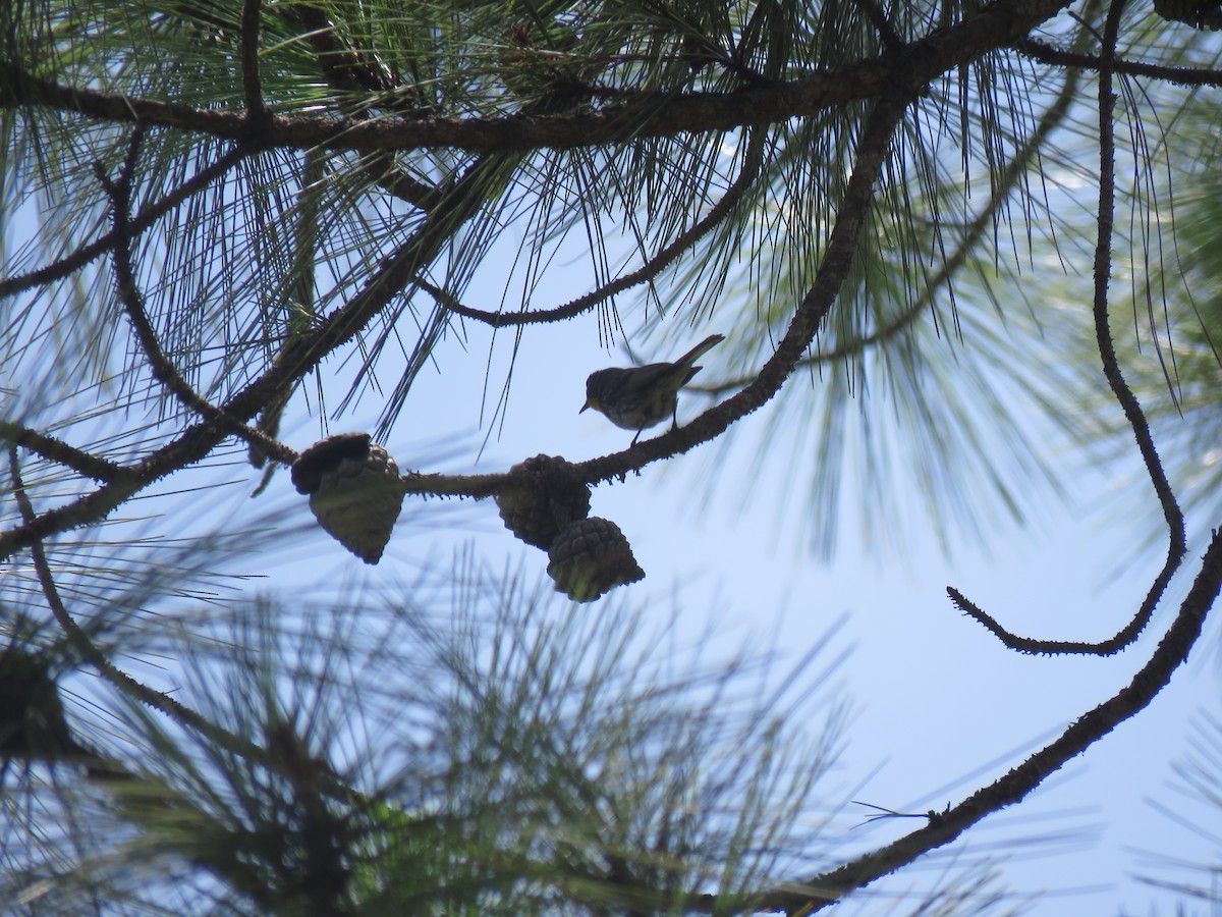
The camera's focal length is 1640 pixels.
Query: Quick check: width of the warbler near (644, 390)?
[A] 0.04 meters [B] 0.06 meters
Result: B
Query: Quick one: depth of the warbler near (644, 390)?
[A] 2.79 meters [B] 0.90 meters [C] 1.31 meters [D] 1.91 meters
Result: C
Query: How long is the warbler near (644, 390) in reality?
[A] 0.04 meters [B] 0.08 meters [C] 0.13 meters
Result: C
